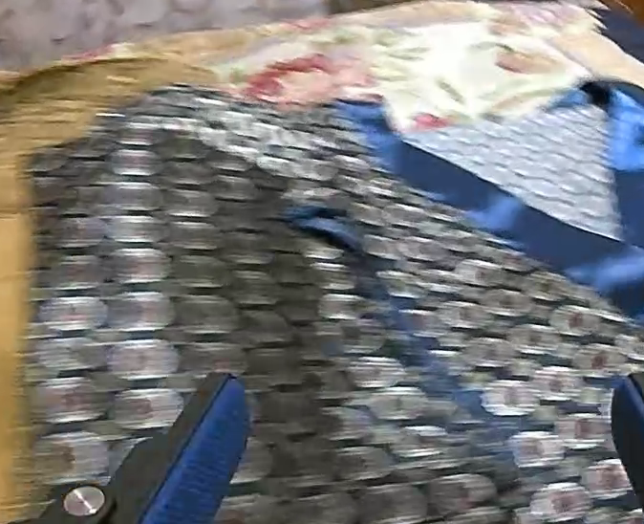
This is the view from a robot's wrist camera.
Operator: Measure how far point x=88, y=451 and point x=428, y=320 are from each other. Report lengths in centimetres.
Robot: 15.1
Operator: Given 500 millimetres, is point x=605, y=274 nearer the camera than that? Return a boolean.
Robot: True
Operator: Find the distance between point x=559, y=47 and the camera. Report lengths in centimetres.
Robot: 114.8
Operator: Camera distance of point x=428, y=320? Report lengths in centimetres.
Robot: 25.0
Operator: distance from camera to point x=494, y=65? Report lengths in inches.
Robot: 42.3
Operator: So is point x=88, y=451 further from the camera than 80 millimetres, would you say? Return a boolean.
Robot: True
